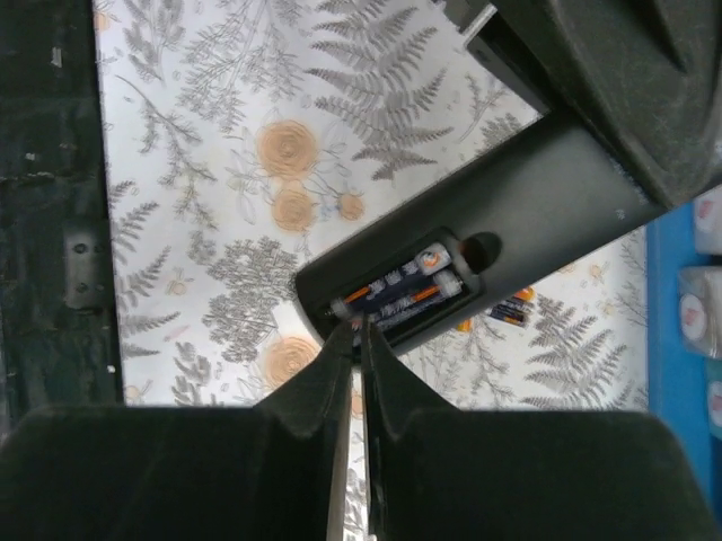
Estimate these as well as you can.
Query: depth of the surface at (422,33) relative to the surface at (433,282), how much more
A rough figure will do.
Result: Behind the surface at (433,282), at a greater camera distance, sits the surface at (422,33), by 0.18 m.
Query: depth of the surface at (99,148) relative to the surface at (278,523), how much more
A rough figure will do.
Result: Behind the surface at (278,523), at a greater camera distance, sits the surface at (99,148), by 0.24 m.
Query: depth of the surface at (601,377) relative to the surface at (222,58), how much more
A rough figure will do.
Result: Behind the surface at (222,58), at a greater camera distance, sits the surface at (601,377), by 0.06 m.
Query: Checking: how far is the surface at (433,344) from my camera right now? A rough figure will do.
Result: The camera sees the surface at (433,344) at a depth of 0.32 m.
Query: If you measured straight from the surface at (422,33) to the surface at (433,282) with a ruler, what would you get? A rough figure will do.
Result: The vector from the surface at (422,33) to the surface at (433,282) has a length of 0.25 m.
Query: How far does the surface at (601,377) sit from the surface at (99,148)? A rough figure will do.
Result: The surface at (99,148) and the surface at (601,377) are 0.40 m apart.
